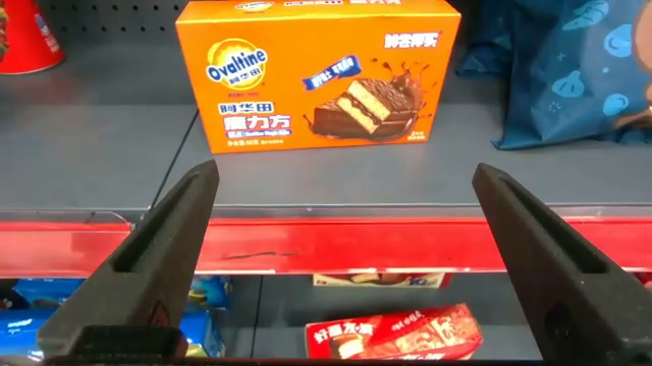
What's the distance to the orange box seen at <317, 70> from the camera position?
approximately 23 centimetres
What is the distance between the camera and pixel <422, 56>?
approximately 24 centimetres
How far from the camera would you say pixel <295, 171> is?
approximately 26 centimetres
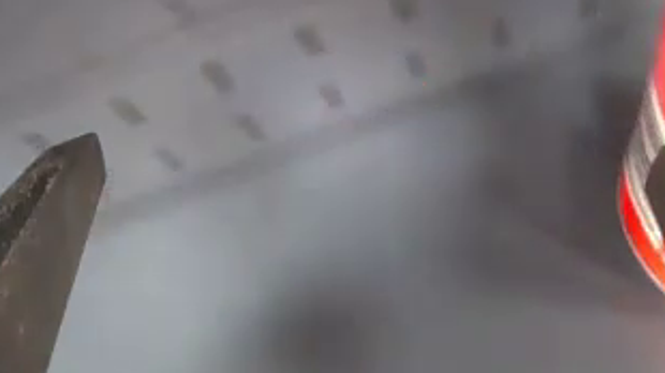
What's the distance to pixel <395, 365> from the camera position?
approximately 18 centimetres
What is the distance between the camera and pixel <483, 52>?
approximately 21 centimetres
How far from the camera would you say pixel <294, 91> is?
approximately 20 centimetres
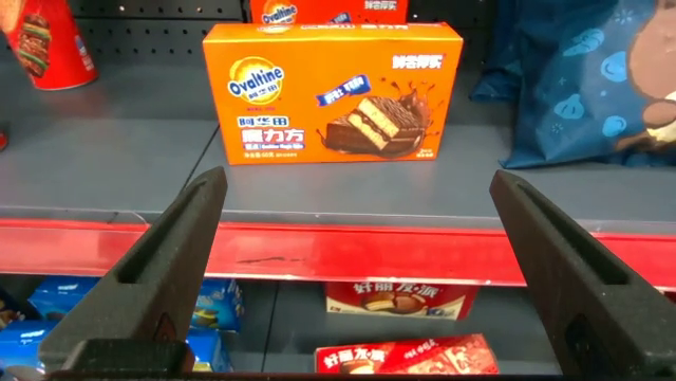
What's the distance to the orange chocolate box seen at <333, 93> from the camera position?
approximately 26 centimetres
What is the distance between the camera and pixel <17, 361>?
approximately 46 centimetres
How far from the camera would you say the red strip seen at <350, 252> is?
approximately 25 centimetres
